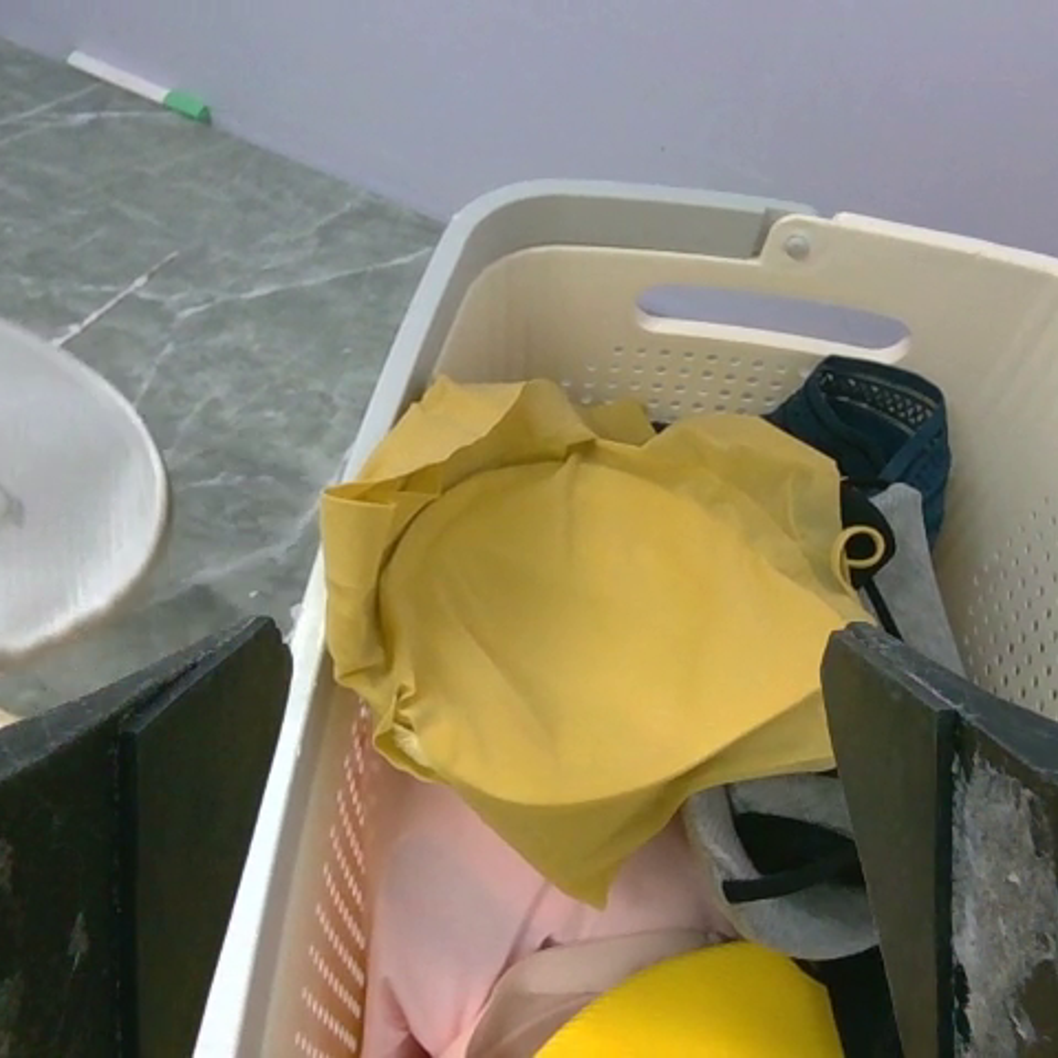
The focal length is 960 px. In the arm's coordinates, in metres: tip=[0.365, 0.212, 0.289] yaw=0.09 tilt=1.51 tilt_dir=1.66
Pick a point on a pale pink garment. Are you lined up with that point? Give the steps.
Pale pink garment: at (472, 913)
Spot straight below the gripper: (513, 908)
Gap right in the image ≈ -0.011 m
Gap up in the image ≈ -0.002 m
Image right, in the arm's axes = (cos(yaw), sin(yaw)) = (cos(0.09), sin(0.09)) = (0.996, 0.090)
Image up, in the arm's axes = (-sin(yaw), cos(yaw)) = (-0.090, 0.996)
Move = gap right · image right + gap up · image up = -0.011 · (0.996, 0.090) + (-0.002) · (-0.090, 0.996) = (-0.011, -0.003) m
New position = tip + move = (0.365, 0.212) + (-0.011, -0.003) = (0.354, 0.209) m
Length of the move = √((-0.011)² + (-0.003)²) = 0.011 m
Lined up (within 0.02 m)? 0.011 < 0.02, so yes
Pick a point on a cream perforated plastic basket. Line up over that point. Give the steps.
Cream perforated plastic basket: at (1037, 347)
Spot straight below the gripper: (513, 908)
Gap right in the image ≈ 0.195 m
Gap up in the image ≈ 0.210 m
Image right, in the arm's axes = (cos(yaw), sin(yaw)) = (cos(0.09), sin(0.09)) = (0.996, 0.090)
Image up, in the arm's axes = (-sin(yaw), cos(yaw)) = (-0.090, 0.996)
Move = gap right · image right + gap up · image up = 0.195 · (0.996, 0.090) + 0.210 · (-0.090, 0.996) = (0.175, 0.227) m
New position = tip + move = (0.365, 0.212) + (0.175, 0.227) = (0.540, 0.439) m
Length of the move = √(0.175² + 0.227²) = 0.287 m
Lined up before the move (within 0.02 m)? 0.287 ≥ 0.02, so no
